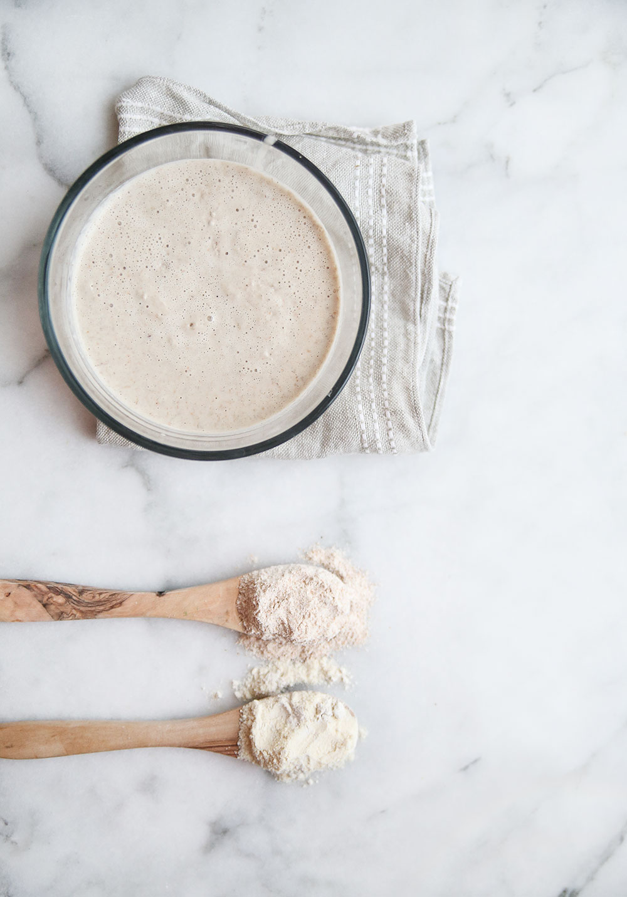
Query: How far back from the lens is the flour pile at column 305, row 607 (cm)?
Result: 56.7 cm
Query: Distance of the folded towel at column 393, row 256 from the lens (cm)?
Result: 56.7 cm
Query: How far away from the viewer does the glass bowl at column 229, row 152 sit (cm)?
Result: 53.8 cm
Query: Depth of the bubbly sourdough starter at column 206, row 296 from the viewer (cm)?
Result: 53.2 cm
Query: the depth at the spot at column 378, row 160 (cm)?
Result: 56.8 cm
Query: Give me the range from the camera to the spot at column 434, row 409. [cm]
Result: 59.5 cm
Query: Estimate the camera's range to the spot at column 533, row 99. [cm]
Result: 60.6 cm
